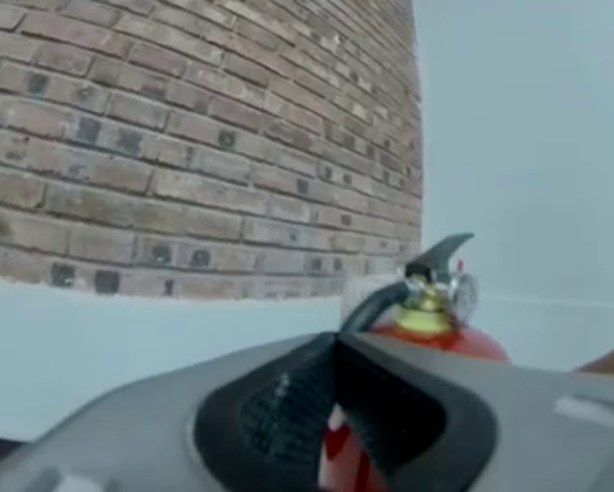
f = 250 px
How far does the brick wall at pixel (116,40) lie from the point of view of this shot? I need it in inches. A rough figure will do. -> 12 in
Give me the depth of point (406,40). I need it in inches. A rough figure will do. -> 34 in
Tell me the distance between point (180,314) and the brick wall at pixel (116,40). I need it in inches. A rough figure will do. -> 21 in
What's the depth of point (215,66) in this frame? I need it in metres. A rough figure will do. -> 0.43 m
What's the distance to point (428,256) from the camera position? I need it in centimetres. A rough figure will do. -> 18 cm
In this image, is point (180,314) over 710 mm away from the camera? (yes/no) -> no
